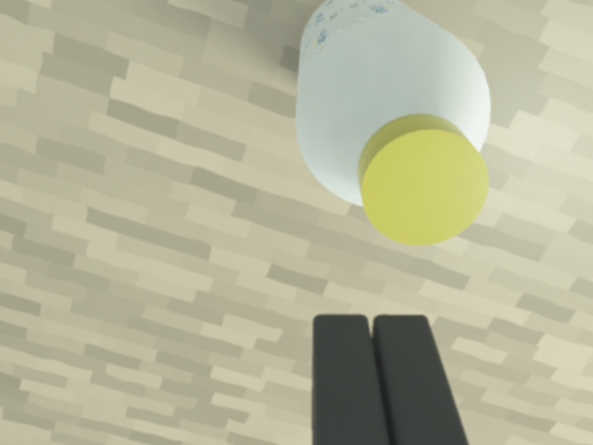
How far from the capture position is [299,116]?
17.7cm

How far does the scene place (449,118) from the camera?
14.4 cm

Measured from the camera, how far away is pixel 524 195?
330 millimetres

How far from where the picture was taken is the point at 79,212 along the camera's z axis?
1.118 ft

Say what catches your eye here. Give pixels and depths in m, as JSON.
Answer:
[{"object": "bottle", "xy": [377, 86], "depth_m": 0.150}]

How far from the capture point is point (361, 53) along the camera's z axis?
16.0cm

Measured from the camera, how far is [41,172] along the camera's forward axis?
0.329 m

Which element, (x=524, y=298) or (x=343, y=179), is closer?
(x=343, y=179)

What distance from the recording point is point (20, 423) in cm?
42.5

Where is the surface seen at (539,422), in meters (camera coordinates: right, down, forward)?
(0.185, 0.153, 0.416)

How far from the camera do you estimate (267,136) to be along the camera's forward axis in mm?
316

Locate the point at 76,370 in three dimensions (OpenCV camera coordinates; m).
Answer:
(-0.160, 0.108, 0.400)

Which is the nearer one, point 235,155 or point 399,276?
point 235,155

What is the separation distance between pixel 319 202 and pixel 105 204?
131 millimetres

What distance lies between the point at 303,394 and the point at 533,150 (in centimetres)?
23.3

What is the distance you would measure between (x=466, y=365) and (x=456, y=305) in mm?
54

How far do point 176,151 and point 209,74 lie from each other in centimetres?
5.0

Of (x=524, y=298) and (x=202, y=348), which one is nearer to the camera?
(x=524, y=298)
